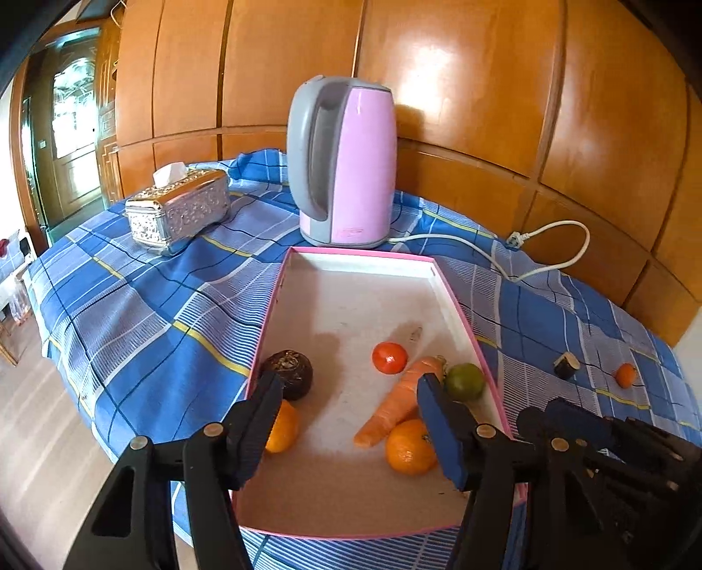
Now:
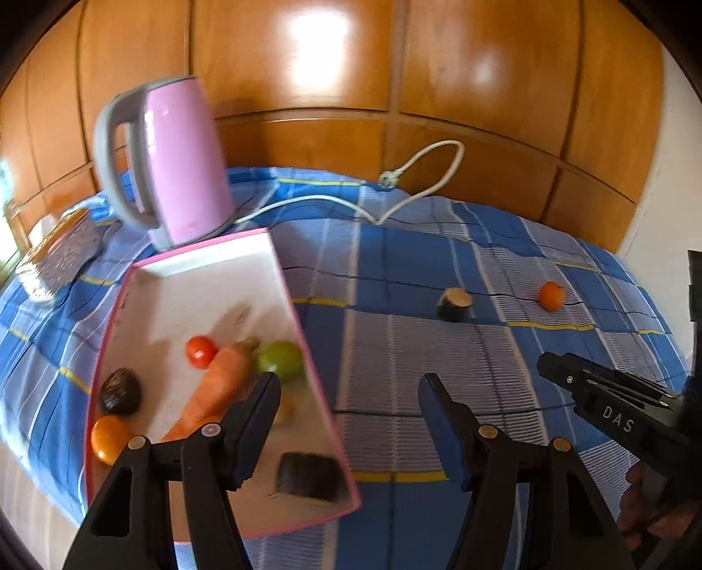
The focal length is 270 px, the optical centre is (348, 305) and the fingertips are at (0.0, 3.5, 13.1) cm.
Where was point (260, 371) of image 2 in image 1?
[454, 388]
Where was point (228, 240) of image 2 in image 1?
[399, 258]
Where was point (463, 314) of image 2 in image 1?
[570, 375]
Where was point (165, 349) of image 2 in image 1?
[334, 344]
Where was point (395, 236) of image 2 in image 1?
[526, 296]
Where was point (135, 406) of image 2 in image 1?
[303, 394]
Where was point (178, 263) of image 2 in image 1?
[342, 262]
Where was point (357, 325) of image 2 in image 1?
[505, 366]
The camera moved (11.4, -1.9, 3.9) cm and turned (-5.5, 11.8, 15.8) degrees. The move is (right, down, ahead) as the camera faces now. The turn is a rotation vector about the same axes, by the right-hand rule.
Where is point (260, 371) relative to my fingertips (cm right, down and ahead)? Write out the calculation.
Match in image 1: (454, 388)
Lens distortion: too large to triangulate
Depth by eye ≈ 17.9 cm
Right of the camera ≈ -6.2 cm
Down from the camera ≈ 4.6 cm
Offset = (right, down, depth) - fingertips = (-6.2, 4.6, 17.9) - (0.0, 3.5, 13.1) = (-6.2, 1.1, 4.8) cm
Between the fingers? no
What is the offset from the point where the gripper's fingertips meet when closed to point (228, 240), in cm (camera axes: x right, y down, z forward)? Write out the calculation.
Match in image 1: (399, 258)
Lens distortion: too large to triangulate
Depth by eye ≈ 29.0 cm
Right of the camera ≈ -14.1 cm
Down from the camera ≈ -7.7 cm
Offset = (right, down, depth) - fingertips = (-14.1, -7.7, 29.0) - (0.0, 3.5, 13.1) = (-14.1, -11.2, 15.9) cm
Between the fingers? no
